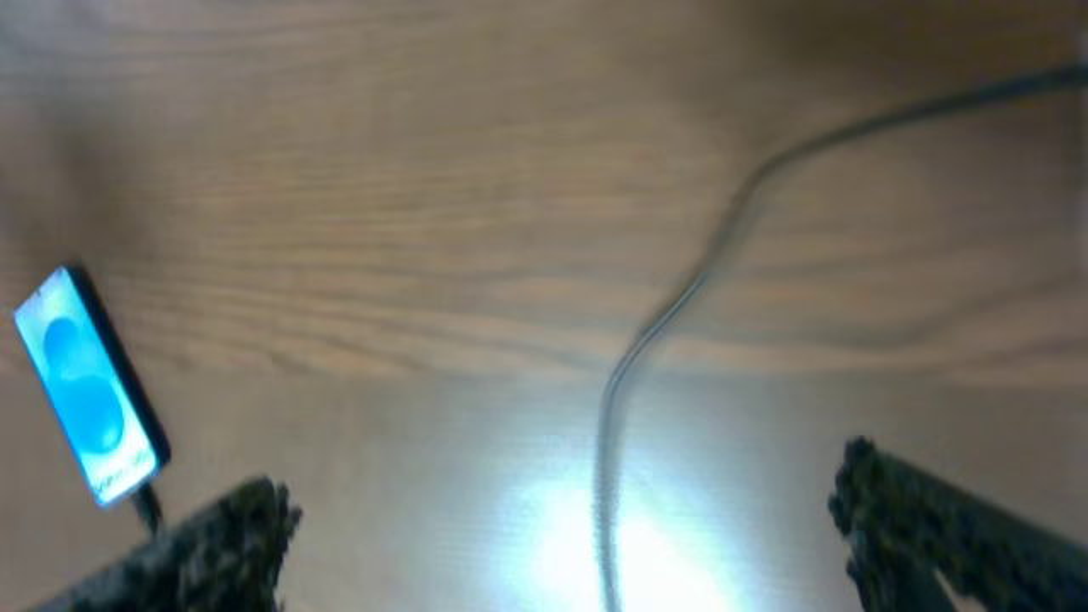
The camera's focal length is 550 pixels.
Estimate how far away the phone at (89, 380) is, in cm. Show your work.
Real size ≈ 15.7 cm
Opposite edges: (44, 282), (138, 486)
Size in the image = √((138 − 44)² + (486 − 282)²) = 225 px
Depth = focal length × real size / size in the image = 550 × 15.7 / 225 = 38.4 cm
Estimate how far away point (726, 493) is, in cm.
25.8
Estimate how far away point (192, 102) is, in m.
0.34
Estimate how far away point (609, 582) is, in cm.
27.8
